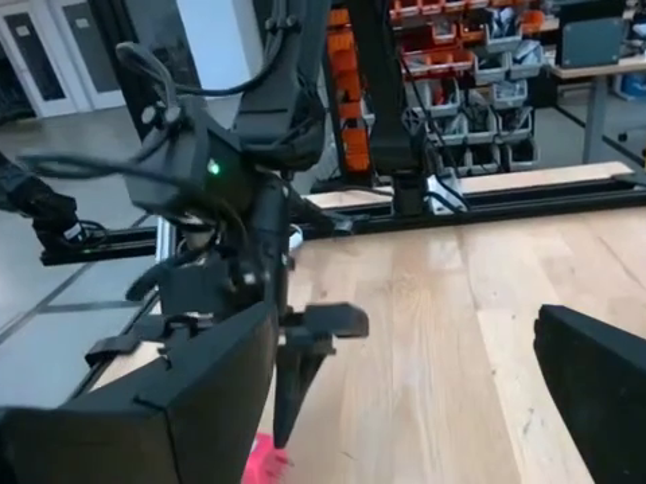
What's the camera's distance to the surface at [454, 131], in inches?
85.1 inches
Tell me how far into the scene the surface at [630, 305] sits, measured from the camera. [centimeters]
42.2 centimeters
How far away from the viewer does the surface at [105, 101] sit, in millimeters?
5051 millimeters
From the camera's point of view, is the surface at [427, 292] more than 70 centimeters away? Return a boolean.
false
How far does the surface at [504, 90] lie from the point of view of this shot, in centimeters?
200.3 centimeters
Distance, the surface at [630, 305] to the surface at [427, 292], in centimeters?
21.6 centimeters
